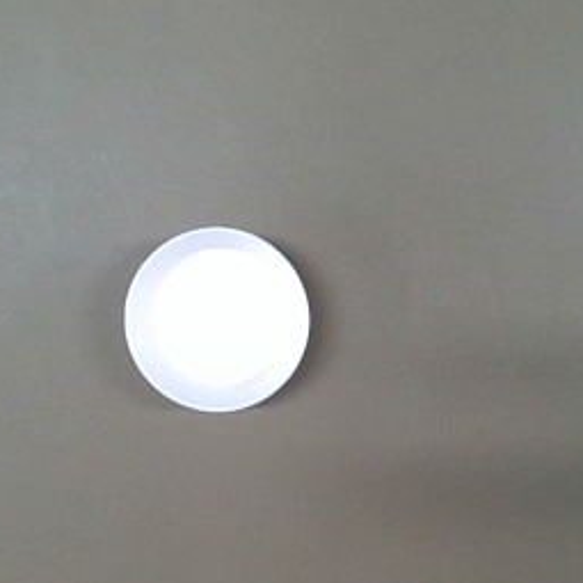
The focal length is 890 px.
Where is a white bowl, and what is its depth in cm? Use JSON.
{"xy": [218, 318], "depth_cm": 61.4}
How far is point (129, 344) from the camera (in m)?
0.603
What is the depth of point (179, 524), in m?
0.633
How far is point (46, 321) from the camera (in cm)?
62.1
